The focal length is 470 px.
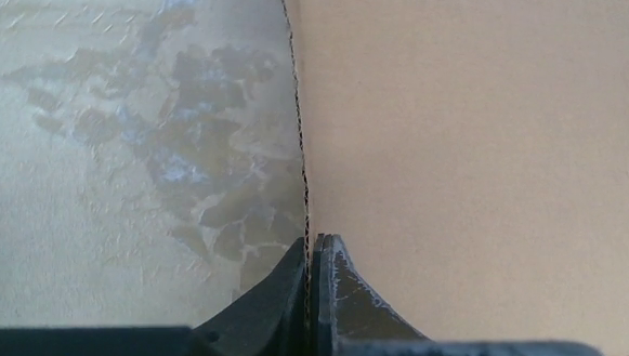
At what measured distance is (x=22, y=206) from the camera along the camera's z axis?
0.685ft

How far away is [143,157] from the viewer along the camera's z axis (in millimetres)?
234

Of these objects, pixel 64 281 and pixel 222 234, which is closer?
pixel 64 281

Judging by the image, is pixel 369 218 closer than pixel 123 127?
Yes

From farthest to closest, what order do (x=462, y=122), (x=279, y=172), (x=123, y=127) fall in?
(x=279, y=172) → (x=123, y=127) → (x=462, y=122)

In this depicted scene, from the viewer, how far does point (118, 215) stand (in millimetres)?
222

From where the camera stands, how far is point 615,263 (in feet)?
0.772

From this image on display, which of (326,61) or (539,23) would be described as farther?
(539,23)

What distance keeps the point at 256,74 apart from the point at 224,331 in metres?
0.213

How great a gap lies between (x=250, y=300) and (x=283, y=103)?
0.191m

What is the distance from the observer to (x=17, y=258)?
0.203 m

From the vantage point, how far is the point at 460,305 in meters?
0.197

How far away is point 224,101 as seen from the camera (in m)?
0.259

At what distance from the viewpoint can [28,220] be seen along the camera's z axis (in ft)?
0.683

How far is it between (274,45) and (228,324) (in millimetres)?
226

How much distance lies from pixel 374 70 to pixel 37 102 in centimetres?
15.6

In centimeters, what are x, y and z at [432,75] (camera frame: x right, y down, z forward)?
(5.3, -4.6, 20.7)

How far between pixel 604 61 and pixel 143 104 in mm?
252

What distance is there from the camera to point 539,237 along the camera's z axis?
219mm

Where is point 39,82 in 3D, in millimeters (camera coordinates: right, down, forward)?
(-129, -45, 226)

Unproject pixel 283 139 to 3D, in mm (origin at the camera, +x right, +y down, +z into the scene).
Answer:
(-17, -22, 266)

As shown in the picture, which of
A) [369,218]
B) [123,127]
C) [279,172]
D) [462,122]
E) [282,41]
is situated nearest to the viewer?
[369,218]

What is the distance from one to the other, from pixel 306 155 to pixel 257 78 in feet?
0.354
